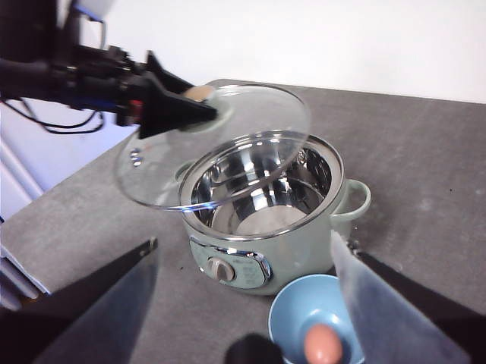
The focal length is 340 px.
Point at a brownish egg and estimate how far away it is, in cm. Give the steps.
Position in the image: (324, 343)
Opposite edges: (304, 343), (341, 343)
Size in the image = 341 - 304 = 37 px
True size ≈ 4.2 cm
Distance from the camera = focal length × true size / size in the image = 340 × 4.2 / 37 = 38.6 cm
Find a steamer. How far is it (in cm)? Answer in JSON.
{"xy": [300, 241], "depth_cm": 40.4}
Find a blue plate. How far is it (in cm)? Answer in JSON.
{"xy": [292, 322], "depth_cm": 42.7}
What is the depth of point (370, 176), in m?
0.623
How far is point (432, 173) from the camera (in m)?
0.594
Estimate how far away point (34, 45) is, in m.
0.299
